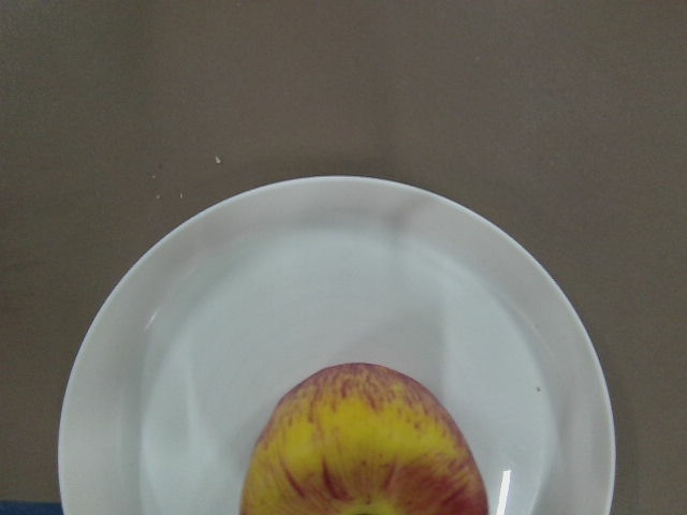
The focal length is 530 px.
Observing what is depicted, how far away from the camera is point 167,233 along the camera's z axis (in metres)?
0.191

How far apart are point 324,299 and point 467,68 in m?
0.100

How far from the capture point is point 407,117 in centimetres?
19.3

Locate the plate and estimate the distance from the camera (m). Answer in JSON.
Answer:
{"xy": [321, 268], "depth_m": 0.179}

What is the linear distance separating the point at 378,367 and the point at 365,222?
0.159 feet

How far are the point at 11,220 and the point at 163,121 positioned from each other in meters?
0.066

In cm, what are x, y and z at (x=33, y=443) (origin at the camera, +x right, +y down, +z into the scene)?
(-13.0, 6.8, 19.0)

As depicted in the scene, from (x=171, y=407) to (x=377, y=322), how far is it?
0.247 feet

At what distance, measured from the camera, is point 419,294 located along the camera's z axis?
0.179m

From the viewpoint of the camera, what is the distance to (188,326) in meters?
0.178

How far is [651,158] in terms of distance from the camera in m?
0.192

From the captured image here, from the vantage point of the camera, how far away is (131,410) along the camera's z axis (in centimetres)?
17.5

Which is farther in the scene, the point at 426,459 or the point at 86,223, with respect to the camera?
the point at 86,223

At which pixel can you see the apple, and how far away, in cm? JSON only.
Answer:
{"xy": [365, 450], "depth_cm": 12.6}

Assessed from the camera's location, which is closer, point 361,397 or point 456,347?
point 361,397

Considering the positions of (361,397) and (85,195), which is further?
(85,195)

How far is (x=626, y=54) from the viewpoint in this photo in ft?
0.640

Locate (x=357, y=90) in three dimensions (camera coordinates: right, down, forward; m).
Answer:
(-0.012, -0.062, 0.193)

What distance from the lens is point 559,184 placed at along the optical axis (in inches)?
7.55
